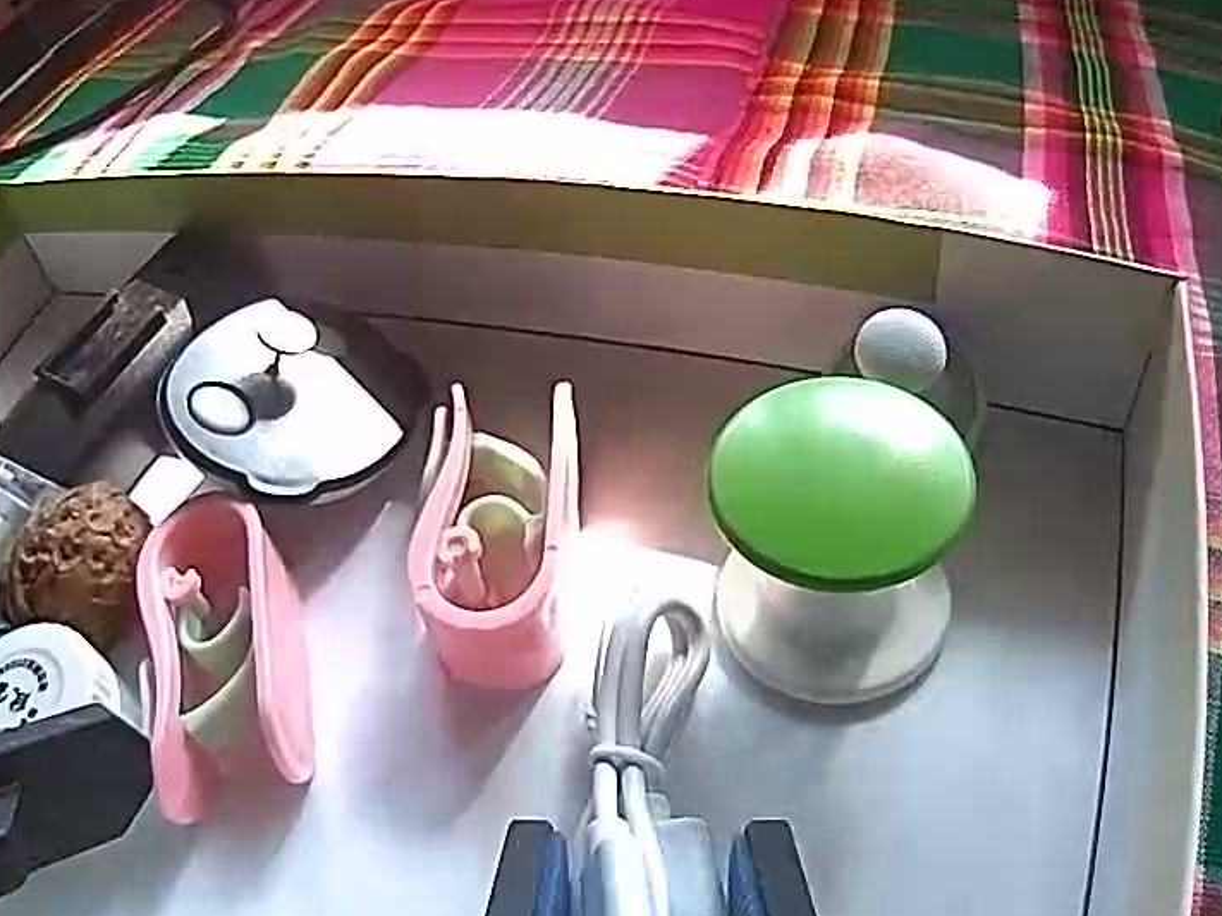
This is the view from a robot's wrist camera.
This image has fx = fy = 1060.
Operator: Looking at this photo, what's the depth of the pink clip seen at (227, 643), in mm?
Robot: 145 mm
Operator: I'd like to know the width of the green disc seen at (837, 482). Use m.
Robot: 0.032 m
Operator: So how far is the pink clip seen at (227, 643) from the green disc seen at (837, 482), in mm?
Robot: 88 mm
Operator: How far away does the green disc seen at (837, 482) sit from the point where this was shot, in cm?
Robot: 12.5 cm
